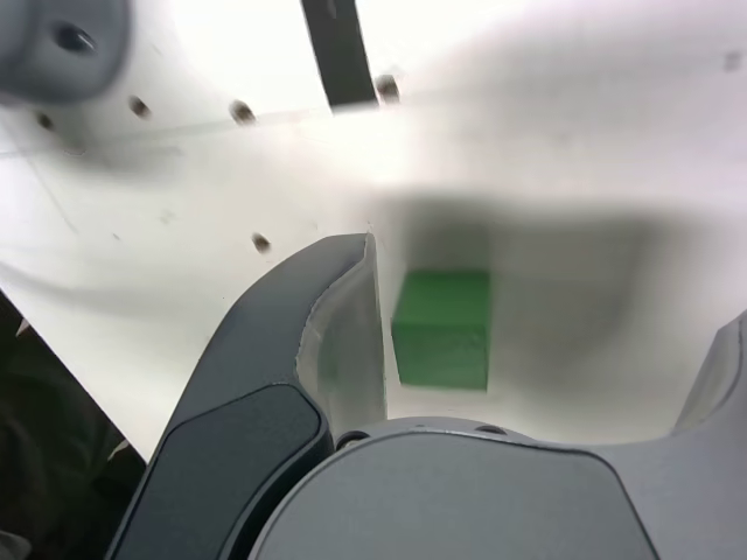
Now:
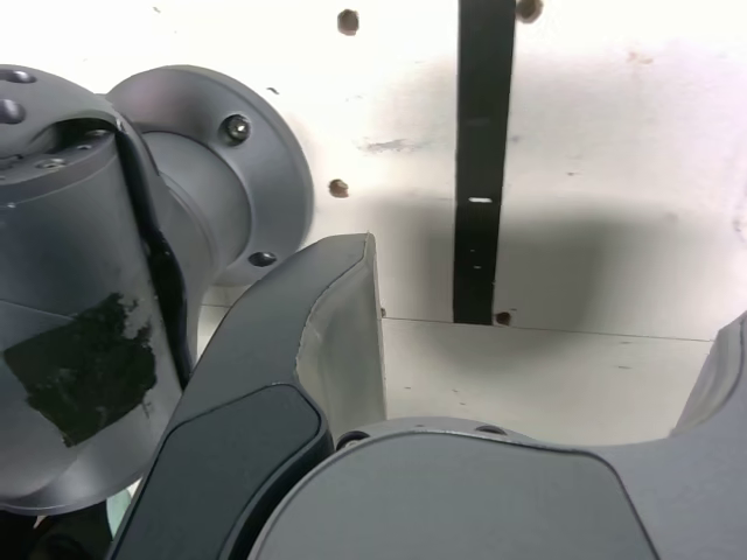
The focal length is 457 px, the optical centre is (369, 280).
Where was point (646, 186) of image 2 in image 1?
out of view
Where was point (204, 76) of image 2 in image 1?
out of view
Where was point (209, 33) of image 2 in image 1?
out of view
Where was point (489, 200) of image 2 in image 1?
out of view
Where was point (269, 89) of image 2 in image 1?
out of view
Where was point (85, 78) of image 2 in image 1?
out of view
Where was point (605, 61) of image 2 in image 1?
out of view
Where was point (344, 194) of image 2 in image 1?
out of view
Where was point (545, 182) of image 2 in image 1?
out of view
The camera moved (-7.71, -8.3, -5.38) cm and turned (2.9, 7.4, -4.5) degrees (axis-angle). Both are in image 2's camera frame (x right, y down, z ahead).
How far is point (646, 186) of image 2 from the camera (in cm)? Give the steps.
Match in image 1: out of view, so can't triangulate
Depth by eye ≈ 18.0 cm
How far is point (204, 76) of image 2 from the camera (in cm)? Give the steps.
Match in image 1: out of view, so can't triangulate
Depth by eye ≈ 18.0 cm
